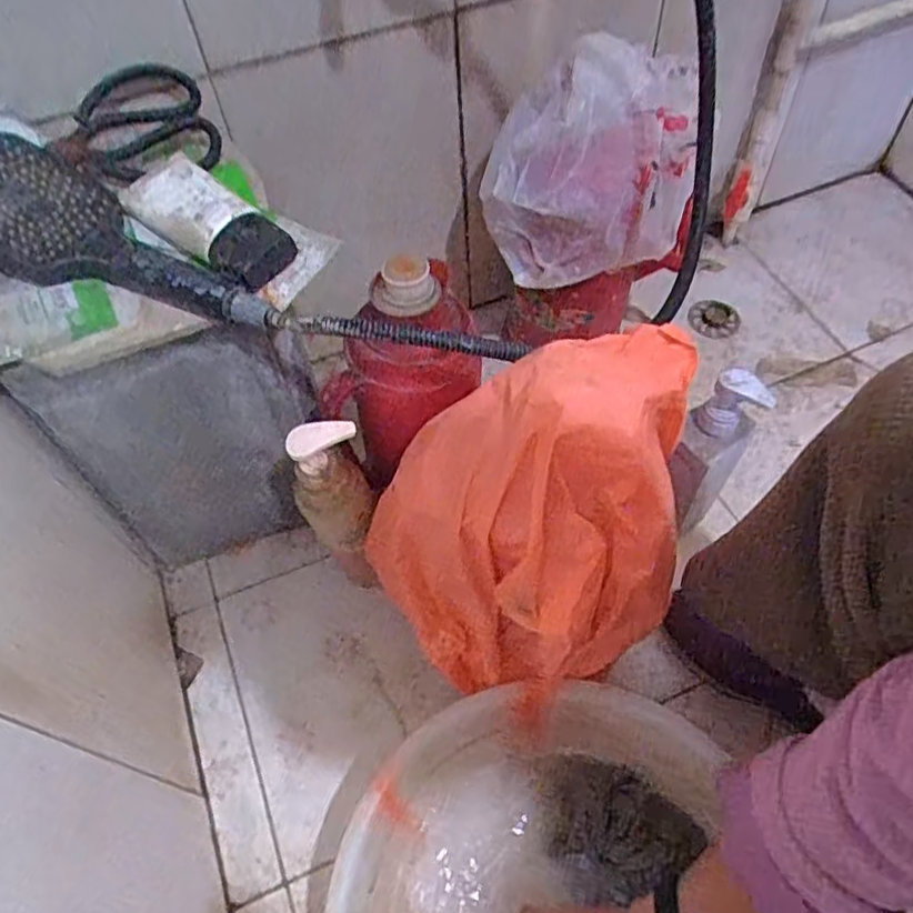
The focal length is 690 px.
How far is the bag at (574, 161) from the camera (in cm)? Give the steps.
Edges: (587, 33), (587, 280)
Actual size: about 26.3 cm
Size in pixels = 280 - 33 = 247 px
Distance = focal length * actual size / size in pixels = 690 * 26.3 / 247 = 73.5 cm
